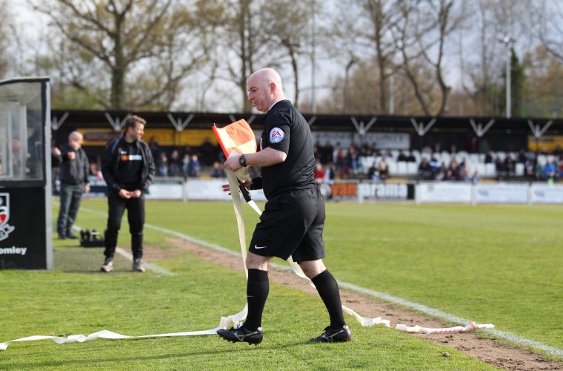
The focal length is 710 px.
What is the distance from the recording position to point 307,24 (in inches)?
1880

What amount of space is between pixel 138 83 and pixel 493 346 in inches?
1828

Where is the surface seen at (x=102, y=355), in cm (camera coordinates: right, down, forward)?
(-126, 120, 501)

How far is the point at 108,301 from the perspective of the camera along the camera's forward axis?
24.0 feet

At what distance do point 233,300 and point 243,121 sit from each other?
232 centimetres

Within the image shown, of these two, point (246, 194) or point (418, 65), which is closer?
point (246, 194)

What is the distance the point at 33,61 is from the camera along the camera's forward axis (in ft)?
169

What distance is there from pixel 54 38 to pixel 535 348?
42771 mm

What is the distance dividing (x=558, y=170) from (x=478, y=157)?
4.90 m

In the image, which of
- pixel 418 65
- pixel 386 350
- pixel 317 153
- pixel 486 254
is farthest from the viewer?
pixel 418 65

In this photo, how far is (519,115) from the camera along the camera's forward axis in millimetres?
63656

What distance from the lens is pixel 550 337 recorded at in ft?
18.7

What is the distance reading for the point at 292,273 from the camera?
9703 millimetres

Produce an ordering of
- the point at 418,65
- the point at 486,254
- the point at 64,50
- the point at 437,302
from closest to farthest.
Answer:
the point at 437,302 → the point at 486,254 → the point at 64,50 → the point at 418,65

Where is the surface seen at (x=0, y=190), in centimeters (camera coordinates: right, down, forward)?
(-367, 6, 930)

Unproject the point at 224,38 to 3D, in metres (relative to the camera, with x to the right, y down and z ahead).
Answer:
(-3.75, -9.61, 46.56)

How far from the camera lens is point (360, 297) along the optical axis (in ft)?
25.2

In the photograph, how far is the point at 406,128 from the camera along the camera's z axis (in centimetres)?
4531

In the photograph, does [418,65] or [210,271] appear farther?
[418,65]

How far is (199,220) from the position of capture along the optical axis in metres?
19.9

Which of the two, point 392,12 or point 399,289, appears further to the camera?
point 392,12

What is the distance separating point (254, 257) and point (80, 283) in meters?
4.05

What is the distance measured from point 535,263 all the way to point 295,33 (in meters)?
37.9
